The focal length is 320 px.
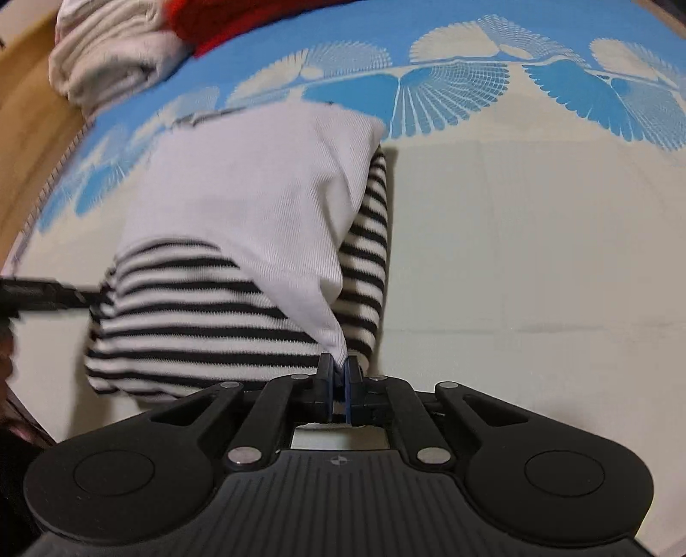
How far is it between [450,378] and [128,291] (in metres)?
0.227

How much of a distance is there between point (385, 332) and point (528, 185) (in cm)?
16.6

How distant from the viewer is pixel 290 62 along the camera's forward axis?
0.443 meters

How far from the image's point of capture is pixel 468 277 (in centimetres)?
20.6

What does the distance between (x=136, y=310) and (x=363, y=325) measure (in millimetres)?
154

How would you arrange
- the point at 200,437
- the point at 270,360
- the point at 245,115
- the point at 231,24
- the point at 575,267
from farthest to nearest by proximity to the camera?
the point at 231,24 → the point at 245,115 → the point at 575,267 → the point at 270,360 → the point at 200,437

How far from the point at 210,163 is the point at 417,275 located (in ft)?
0.577

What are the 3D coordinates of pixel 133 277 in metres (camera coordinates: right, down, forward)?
(-0.150, -0.008, 0.196)

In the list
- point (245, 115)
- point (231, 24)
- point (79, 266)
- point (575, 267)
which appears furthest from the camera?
point (231, 24)

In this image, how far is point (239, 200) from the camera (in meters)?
0.190

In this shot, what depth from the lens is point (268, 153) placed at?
20.5cm

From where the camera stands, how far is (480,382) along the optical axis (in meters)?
0.176

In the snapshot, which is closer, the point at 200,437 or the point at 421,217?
the point at 200,437

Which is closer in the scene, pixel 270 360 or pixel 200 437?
pixel 200 437

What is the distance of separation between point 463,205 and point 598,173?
139mm

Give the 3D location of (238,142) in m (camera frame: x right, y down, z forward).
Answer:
(-0.079, -0.112, 0.219)

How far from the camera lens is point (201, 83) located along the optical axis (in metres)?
0.540

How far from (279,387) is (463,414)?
52mm

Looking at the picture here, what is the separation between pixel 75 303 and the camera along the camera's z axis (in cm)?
19.0

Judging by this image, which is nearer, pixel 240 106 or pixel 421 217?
pixel 421 217

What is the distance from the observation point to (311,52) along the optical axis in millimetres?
438

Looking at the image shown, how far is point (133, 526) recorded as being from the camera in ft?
0.104

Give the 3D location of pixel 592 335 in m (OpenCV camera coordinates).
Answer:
(0.163, 0.031, 0.160)
